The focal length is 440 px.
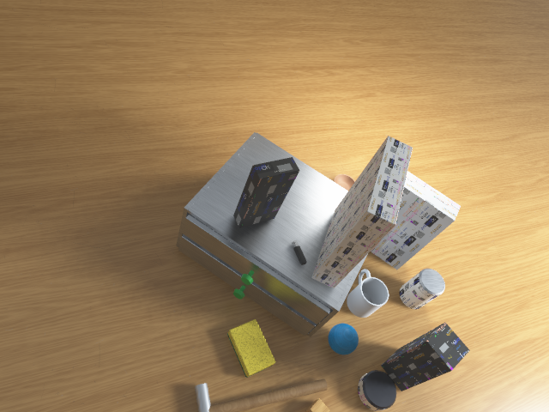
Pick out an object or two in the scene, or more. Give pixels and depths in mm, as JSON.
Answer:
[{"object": "box", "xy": [425, 357], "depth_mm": 949}, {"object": "can", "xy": [377, 390], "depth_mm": 1015}, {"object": "sponge", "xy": [250, 348], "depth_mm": 997}]

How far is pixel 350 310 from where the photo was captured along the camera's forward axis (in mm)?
1147

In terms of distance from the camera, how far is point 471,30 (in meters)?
2.172

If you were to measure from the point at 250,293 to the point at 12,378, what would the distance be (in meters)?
0.508

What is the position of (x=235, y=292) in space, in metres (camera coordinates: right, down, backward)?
(-0.090, 0.199, -1.029)

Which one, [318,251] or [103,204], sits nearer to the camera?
[318,251]

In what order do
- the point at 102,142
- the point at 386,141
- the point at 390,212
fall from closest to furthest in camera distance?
the point at 390,212 → the point at 386,141 → the point at 102,142

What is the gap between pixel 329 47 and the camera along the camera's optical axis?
5.781ft

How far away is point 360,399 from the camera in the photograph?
40.37 inches

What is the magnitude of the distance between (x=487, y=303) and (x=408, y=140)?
612mm

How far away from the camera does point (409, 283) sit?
1.174m

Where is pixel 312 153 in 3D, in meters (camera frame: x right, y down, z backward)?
(0.122, -0.168, -1.419)

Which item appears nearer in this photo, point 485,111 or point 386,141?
point 386,141

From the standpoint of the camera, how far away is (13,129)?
3.821ft

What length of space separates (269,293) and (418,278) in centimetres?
39.6

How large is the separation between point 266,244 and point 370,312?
343 millimetres

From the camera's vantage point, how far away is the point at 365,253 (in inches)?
32.75

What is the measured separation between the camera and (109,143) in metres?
1.223
